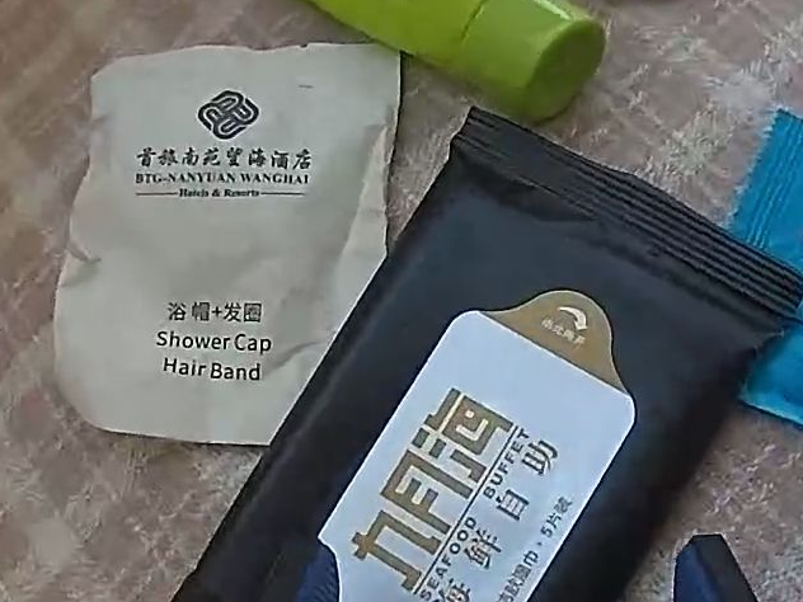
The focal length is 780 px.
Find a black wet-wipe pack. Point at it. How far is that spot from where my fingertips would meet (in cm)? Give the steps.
Where the fingertips would meet: pixel (507, 551), depth ≈ 13.1 cm
Black wet-wipe pack: pixel (488, 451), depth ≈ 14.2 cm
Ahead = object depth - fingertip depth = 14.2 - 13.1 = 1.1 cm
Right of the fingertips ≈ -0.3 cm
Down from the fingertips ≈ -1.6 cm
Total distance = √(ahead² + right² + down²) = √(1.1² + (-0.3)² + (-1.6)²) = 2.0 cm
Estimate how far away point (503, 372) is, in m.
0.146
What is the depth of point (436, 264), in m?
0.152
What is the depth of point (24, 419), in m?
0.164
